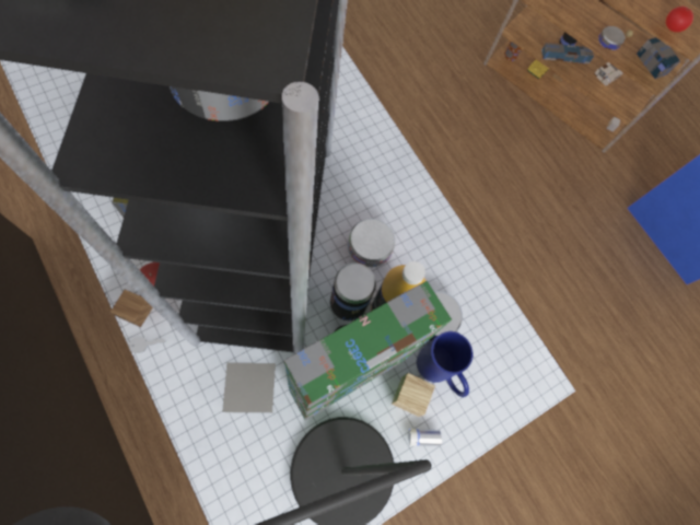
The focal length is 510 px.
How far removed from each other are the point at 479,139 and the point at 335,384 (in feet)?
5.698

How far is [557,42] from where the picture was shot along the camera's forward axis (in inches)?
80.89

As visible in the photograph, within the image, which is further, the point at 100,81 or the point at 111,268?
the point at 111,268

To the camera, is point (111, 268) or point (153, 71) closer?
point (153, 71)

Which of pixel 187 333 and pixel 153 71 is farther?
pixel 187 333

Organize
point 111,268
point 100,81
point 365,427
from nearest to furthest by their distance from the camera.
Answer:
point 100,81
point 365,427
point 111,268

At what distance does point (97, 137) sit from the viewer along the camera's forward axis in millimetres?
368

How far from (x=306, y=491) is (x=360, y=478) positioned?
8.4cm

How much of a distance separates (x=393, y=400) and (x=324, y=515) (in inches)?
7.93

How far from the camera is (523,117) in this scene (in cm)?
213.0

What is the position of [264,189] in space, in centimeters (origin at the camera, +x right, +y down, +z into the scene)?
(-6.1, -5.2, 36.6)

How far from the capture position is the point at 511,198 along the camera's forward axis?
1.989 meters

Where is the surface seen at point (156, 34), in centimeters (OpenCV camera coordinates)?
(-9.0, -10.6, 24.1)

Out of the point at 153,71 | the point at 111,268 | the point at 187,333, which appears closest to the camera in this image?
the point at 153,71

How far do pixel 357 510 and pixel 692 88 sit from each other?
8.072 ft

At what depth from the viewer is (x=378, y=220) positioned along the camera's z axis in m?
0.929

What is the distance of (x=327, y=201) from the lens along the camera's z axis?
96.8 cm

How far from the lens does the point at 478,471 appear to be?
162.9 cm

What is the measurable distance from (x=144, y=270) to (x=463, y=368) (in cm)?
53.2

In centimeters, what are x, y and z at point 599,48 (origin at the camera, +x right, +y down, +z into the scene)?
(91.0, -77.8, 183.1)

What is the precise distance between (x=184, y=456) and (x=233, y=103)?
0.624 meters

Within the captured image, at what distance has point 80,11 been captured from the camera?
24.1 centimetres

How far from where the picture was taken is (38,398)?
1.182 meters
